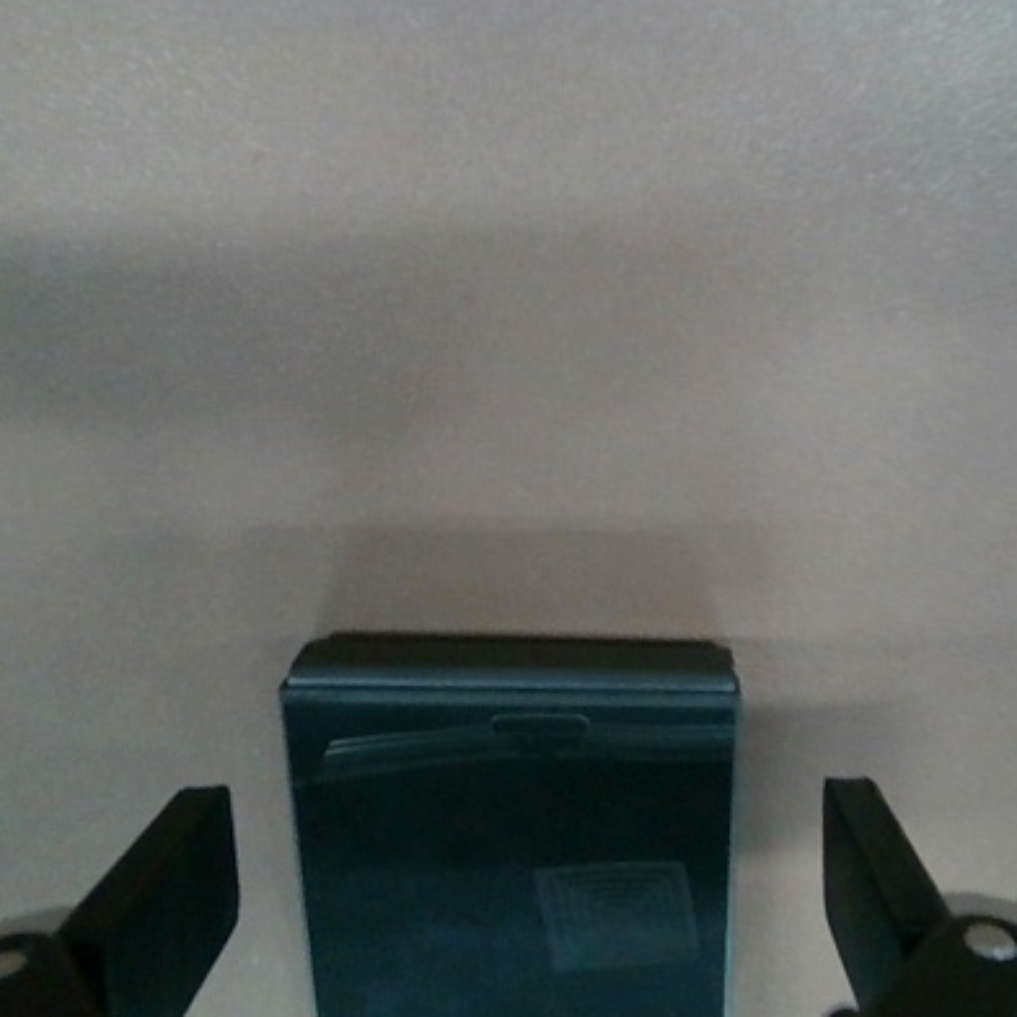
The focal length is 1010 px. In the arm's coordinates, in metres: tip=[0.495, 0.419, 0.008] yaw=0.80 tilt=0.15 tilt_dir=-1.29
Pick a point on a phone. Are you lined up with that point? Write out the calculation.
Phone: pixel (513, 834)
Spot straight below the gripper: (529, 800)
Error right in the picture ≈ -0.003 m
Error up in the picture ≈ -0.003 m
Picture right, in the arm's axes = (cos(yaw), sin(yaw)) = (cos(0.80), sin(0.80)) = (0.697, 0.717)
Picture up, in the arm's axes = (-sin(yaw), cos(yaw)) = (-0.717, 0.697)
Move = error right × picture right + error up × picture up = -0.003 × (0.697, 0.717) + (-0.003) × (-0.717, 0.697) = (0.000, -0.004) m
Target = tip + move = (0.495, 0.419) + (0.000, -0.004) = (0.495, 0.415) m
Distance to move = √(0.000² + (-0.004)²) = 0.004 m
Lined up (within 0.02 m)? 0.004 < 0.02, so yes
